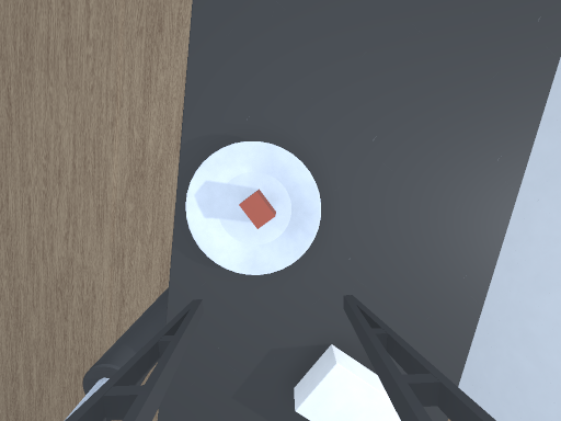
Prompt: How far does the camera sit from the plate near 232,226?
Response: 401 mm

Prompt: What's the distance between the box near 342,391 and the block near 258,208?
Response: 324 mm

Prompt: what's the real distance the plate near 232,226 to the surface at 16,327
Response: 1842 mm

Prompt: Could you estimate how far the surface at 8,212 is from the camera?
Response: 1304 mm

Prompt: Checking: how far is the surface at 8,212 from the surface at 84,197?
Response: 416 mm

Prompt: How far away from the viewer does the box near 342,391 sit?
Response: 403 mm

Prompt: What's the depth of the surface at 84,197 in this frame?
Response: 1289 mm

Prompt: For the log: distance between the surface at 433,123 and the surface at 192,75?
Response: 364 mm

